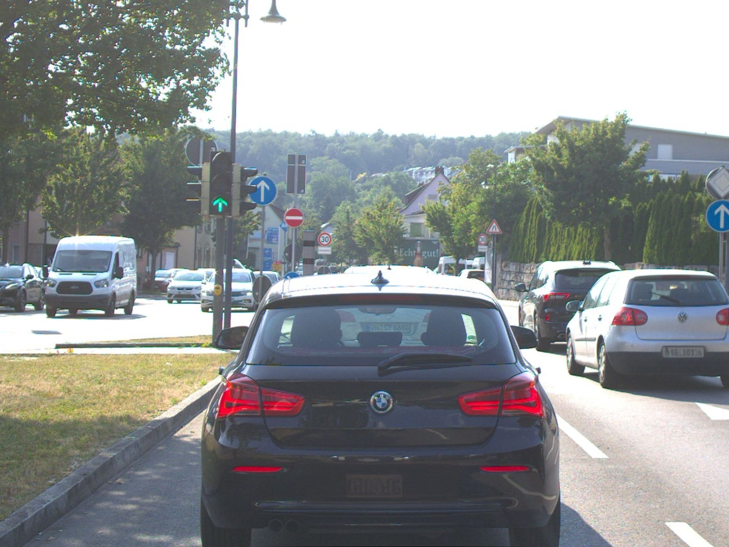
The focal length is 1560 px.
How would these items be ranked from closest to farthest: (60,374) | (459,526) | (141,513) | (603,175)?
(459,526)
(141,513)
(60,374)
(603,175)

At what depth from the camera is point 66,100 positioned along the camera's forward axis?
14929mm

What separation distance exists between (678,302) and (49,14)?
8327mm

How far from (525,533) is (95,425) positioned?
6.81m

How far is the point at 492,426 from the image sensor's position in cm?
693

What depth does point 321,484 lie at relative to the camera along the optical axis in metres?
6.88

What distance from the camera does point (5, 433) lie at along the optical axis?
12404 millimetres

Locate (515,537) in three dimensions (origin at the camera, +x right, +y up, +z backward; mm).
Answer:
(670, -1165, -6933)

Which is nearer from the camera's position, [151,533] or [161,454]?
[151,533]

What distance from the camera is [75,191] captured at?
2973 inches

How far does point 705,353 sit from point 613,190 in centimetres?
4289

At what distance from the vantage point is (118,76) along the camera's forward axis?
49.3 feet

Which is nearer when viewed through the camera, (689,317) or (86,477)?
(86,477)

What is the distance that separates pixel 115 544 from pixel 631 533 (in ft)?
9.35

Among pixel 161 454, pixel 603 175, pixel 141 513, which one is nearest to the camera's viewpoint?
pixel 141 513

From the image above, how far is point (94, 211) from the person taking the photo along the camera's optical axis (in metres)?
75.4

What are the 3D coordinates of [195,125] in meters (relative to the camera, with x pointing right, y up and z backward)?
(-1.72, 1.50, -15.95)

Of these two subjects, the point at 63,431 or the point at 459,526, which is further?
the point at 63,431

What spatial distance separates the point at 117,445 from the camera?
11730mm

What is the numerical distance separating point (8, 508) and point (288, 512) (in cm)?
259

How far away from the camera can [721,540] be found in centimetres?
856

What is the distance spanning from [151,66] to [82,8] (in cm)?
110

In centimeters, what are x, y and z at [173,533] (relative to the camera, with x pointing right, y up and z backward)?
(-107, -144, -872)
